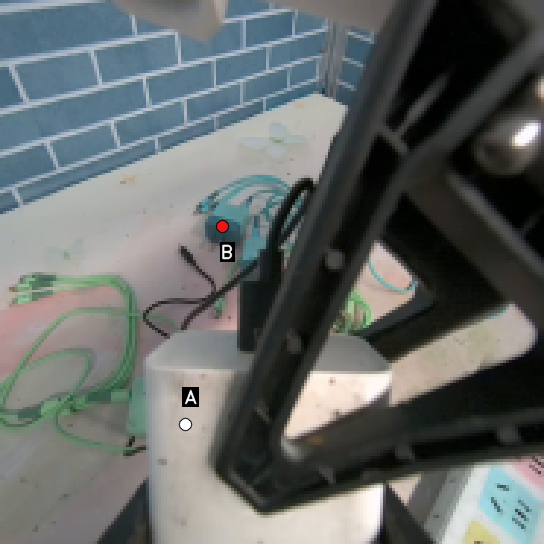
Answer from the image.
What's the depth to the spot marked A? 2.5 inches.
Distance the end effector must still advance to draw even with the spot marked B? 11.7 inches.
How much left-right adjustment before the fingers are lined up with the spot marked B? Left by 1.6 inches.
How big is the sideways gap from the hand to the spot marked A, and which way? Left by 0.6 inches.
